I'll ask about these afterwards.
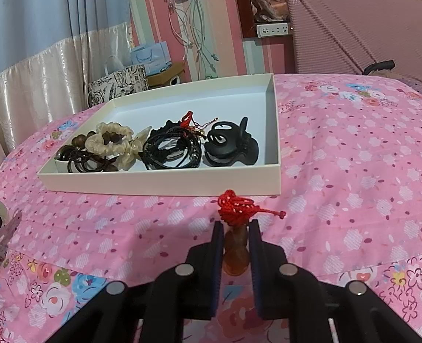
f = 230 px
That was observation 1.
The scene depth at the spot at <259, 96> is 35 cm.
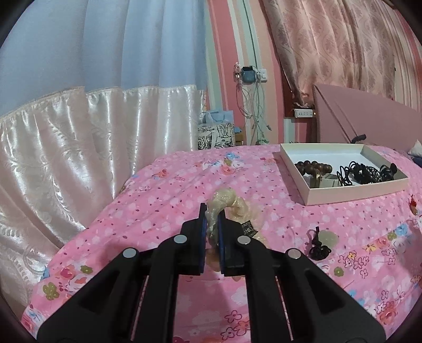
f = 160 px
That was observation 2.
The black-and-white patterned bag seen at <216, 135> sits 75 cm from the camera.
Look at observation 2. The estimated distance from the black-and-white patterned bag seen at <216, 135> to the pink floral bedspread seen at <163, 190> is 49 cm.
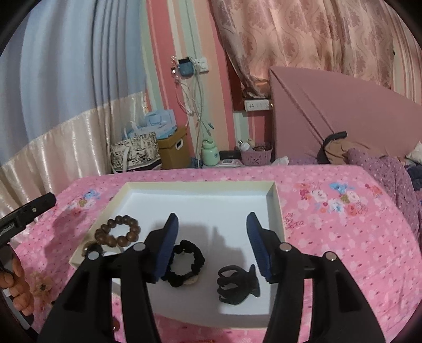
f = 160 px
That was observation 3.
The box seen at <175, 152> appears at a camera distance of 89 cm.
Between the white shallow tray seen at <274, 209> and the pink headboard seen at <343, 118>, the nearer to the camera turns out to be the white shallow tray.
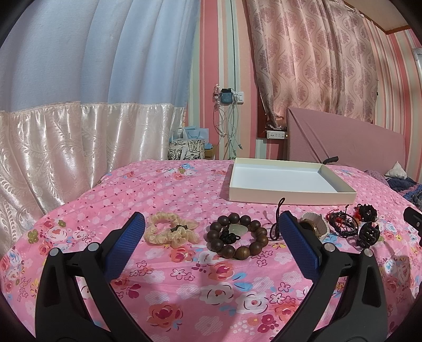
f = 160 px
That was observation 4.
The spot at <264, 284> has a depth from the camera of 15 cm.
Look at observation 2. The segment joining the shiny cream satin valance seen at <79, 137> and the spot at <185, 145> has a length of 44 cm.
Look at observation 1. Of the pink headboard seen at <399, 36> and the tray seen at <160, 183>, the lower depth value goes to the tray.
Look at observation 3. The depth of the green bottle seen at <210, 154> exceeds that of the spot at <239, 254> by 80 cm.
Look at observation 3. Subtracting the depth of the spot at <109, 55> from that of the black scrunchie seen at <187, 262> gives -30 cm.
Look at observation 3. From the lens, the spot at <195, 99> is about 92 cm away.
